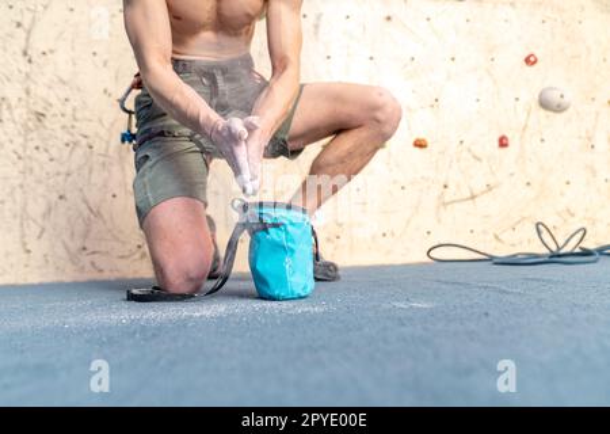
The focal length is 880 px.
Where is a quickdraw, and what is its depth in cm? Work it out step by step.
Pixel: (130, 113)
Endpoints: (124, 144), (134, 75)
Apparent size = sqrt((134 - 124)^2 + (144 - 75)^2) = 70 px
Real size ≈ 16.8 cm
Distance = focal length * real size / apparent size = 880 * 16.8 / 70 = 211.2 cm
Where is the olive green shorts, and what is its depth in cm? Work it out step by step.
Pixel: (187, 148)
Endpoints: (134, 193), (256, 72)
Apparent size = sqrt((256 - 134)^2 + (193 - 72)^2) = 172 px
Real size ≈ 38.1 cm
Distance = focal length * real size / apparent size = 880 * 38.1 / 172 = 194.9 cm
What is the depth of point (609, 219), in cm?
275.1
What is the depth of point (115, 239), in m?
2.367
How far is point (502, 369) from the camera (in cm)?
118.1
